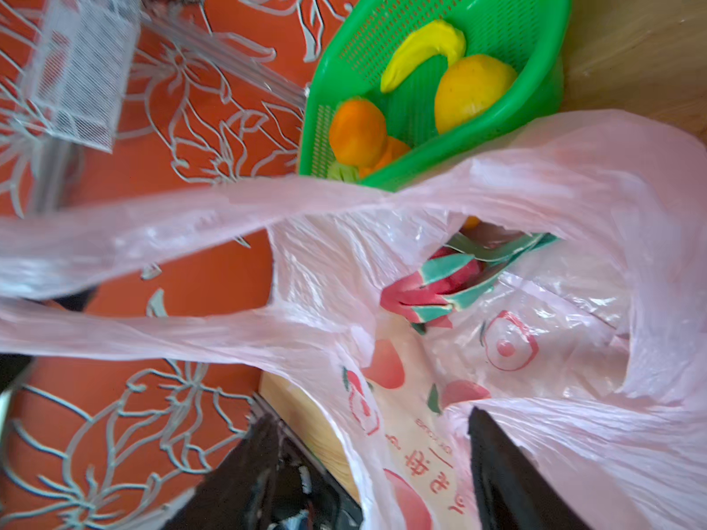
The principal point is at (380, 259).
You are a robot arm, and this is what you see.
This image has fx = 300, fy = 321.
[request] Tell me the x, y, z offset in centimeters from the gripper's fingertips to the banana, along camera axes x right, y down, z forward.
[reply] 7.6, -29.9, 26.9
